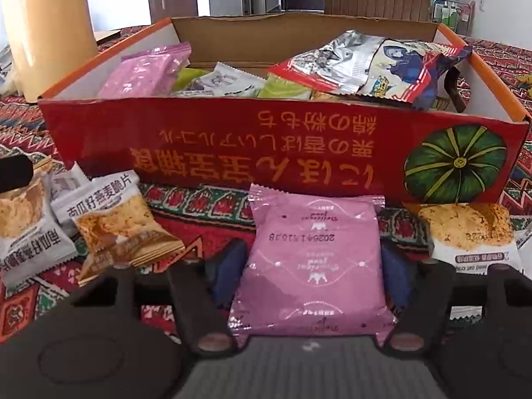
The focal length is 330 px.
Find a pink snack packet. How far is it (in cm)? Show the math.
Position in the image: (312, 275)
Opposite edges: (247, 264), (382, 276)
Apparent size = √((382 - 247)² + (276 - 264)²) = 136 px
Actual size ≈ 5.4 cm
Distance = focal length · actual size / apparent size = 330 · 5.4 / 136 = 13.1 cm
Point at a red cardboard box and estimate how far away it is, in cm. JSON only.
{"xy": [322, 147], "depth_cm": 17.0}
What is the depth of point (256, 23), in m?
0.35
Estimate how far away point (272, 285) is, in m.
0.12
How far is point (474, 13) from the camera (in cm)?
164.4
